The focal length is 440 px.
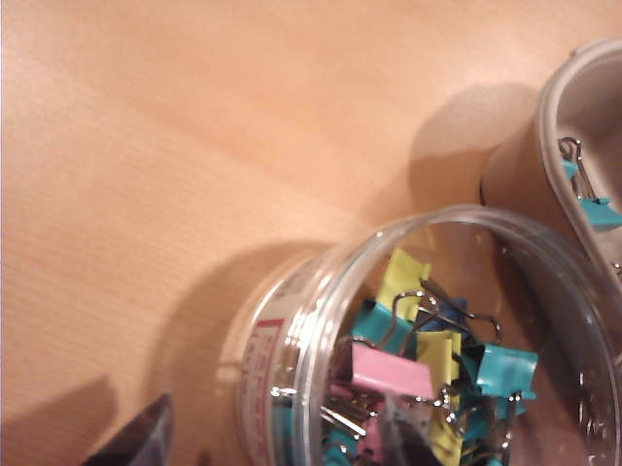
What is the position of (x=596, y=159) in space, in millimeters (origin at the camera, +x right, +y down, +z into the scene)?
(143, -38, 228)

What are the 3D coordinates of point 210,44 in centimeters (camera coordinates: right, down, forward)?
(-4.0, -7.0, 16.2)

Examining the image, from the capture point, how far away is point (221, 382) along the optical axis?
139mm

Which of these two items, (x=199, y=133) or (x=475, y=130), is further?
(x=475, y=130)

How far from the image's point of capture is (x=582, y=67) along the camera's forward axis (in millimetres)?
165

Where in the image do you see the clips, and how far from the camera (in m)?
[417,364], 0.126 m

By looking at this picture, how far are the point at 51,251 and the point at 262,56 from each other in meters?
0.10

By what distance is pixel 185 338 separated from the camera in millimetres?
138

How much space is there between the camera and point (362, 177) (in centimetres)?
17.6

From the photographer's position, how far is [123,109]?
14.6 centimetres

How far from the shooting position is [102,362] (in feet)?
0.42

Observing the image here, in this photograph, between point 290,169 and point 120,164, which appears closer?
point 120,164

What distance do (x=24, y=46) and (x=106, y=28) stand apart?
0.03m

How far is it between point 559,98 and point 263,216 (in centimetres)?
11.1

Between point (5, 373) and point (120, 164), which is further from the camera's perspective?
point (120, 164)

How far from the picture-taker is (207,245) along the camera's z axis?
0.15m

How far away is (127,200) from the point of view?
14.0 cm

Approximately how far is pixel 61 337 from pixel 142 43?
0.10 meters
